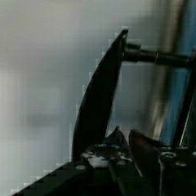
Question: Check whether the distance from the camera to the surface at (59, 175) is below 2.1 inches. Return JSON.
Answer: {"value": false}

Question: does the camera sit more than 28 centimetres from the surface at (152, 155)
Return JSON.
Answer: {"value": false}

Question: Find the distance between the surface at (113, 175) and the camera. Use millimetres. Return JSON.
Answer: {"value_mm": 104}

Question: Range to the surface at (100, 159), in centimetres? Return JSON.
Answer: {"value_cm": 12.2}

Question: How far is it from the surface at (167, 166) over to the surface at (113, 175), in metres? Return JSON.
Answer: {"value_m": 0.031}

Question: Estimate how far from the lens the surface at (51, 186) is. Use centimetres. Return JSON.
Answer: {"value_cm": 10.1}

